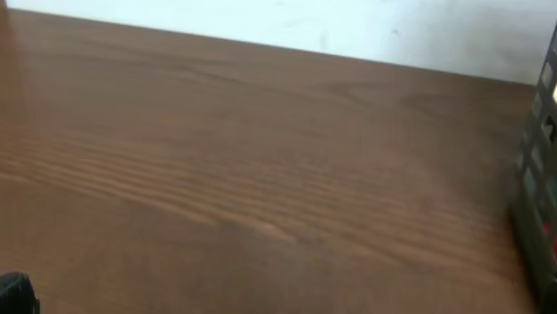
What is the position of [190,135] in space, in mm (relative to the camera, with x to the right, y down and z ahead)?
(-88, -22, 435)

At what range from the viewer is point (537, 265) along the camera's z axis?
1.043 ft

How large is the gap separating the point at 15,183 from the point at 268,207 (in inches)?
8.24

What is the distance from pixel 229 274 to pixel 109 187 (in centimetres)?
13.4

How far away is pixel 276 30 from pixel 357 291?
41.7cm

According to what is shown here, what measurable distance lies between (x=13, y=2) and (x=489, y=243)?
2.417 ft

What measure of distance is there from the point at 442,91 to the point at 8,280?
21.70 inches

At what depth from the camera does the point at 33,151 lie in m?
0.390

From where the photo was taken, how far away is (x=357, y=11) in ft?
1.915

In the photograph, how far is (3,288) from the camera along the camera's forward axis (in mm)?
84

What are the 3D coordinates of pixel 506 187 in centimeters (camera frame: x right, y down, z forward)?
(20.6, 2.7, 41.6)

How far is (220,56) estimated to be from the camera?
0.588 meters

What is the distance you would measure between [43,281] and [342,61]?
45.5 centimetres

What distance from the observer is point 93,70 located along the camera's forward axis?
1.725 feet

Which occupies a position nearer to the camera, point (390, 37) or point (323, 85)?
point (323, 85)

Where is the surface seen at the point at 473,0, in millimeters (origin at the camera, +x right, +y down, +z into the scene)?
(238, -191, 550)

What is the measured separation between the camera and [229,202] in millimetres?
364

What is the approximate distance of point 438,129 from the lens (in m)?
0.485

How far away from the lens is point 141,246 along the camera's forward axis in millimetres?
317

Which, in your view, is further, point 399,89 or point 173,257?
point 399,89

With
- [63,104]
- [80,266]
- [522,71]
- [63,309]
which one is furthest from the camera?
[522,71]

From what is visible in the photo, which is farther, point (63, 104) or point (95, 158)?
point (63, 104)

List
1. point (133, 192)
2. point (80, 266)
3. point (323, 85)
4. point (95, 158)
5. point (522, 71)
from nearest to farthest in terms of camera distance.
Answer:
point (80, 266) → point (133, 192) → point (95, 158) → point (323, 85) → point (522, 71)
